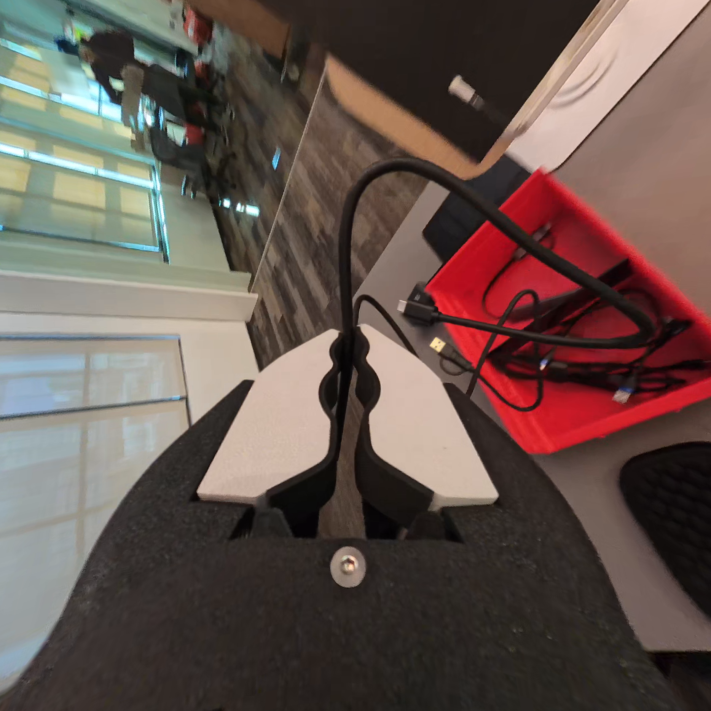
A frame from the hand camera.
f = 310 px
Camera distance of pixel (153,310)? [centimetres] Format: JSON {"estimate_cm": 299}
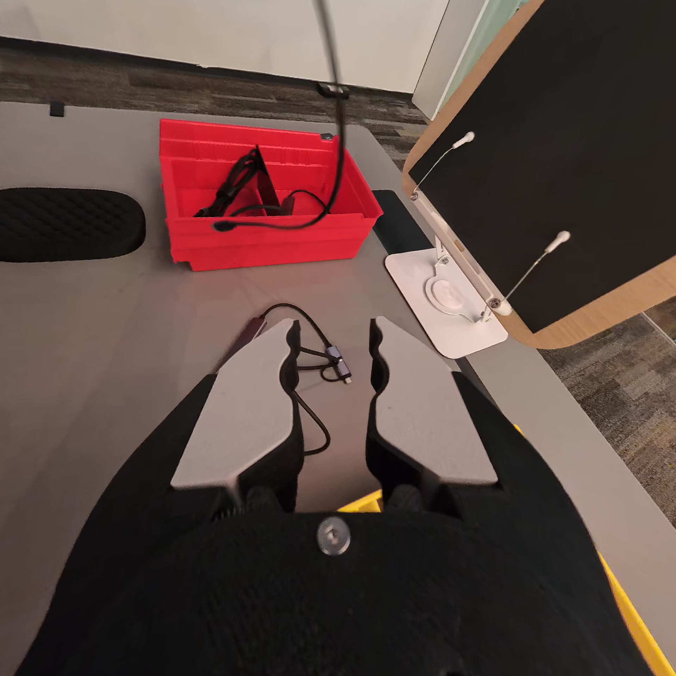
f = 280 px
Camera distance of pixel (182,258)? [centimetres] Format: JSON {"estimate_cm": 38}
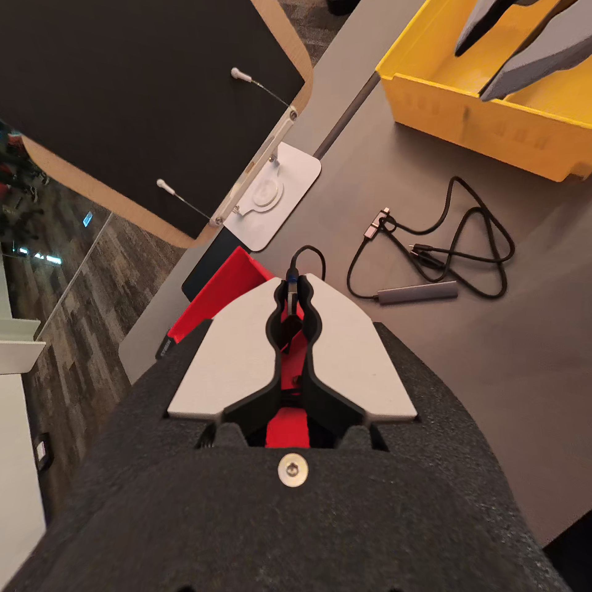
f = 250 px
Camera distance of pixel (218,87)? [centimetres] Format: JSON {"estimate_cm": 32}
